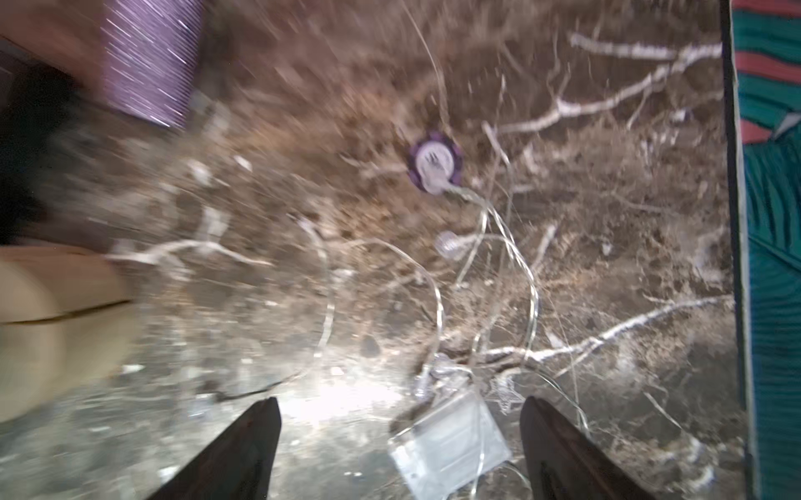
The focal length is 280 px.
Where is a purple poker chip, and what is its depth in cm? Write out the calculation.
Position in the image: (435, 155)
Edges: (415, 185), (457, 145)
Apparent span = √((457 − 415)² + (185 − 145)²) = 58 px
True span ≈ 4.1 cm
Depth = focal length × true span ÷ apparent span = 280 × 4.1 ÷ 58 = 19.8 cm
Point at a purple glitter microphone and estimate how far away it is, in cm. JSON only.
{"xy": [151, 30], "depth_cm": 16.6}
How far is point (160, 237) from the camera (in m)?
0.205
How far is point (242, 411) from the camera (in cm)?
21.4
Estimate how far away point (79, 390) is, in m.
0.210
